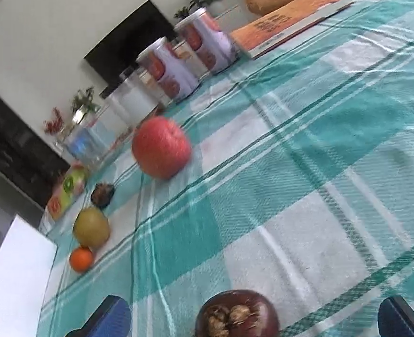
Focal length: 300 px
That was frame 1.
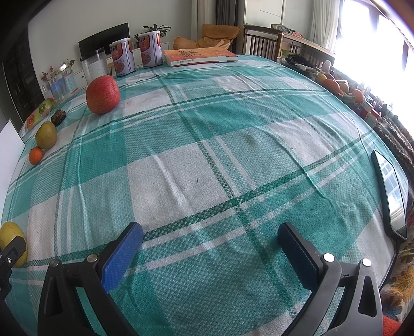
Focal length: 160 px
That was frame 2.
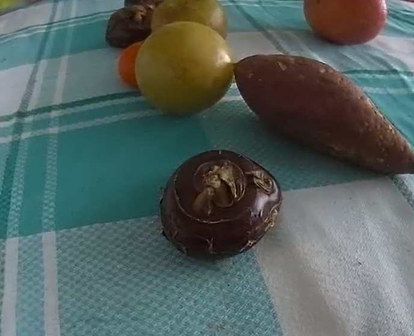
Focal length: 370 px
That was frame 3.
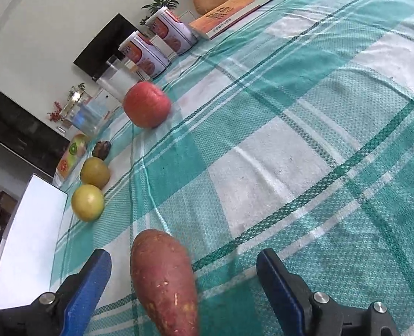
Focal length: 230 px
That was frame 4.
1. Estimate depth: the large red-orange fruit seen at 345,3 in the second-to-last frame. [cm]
24.9
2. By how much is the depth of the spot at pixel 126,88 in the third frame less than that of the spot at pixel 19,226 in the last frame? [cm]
7.0
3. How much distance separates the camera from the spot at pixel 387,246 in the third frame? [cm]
13.5
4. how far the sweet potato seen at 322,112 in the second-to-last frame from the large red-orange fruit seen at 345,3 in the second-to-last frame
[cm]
14.7
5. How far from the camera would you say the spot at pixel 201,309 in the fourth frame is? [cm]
12.0
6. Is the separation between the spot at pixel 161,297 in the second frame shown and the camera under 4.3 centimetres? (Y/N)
N
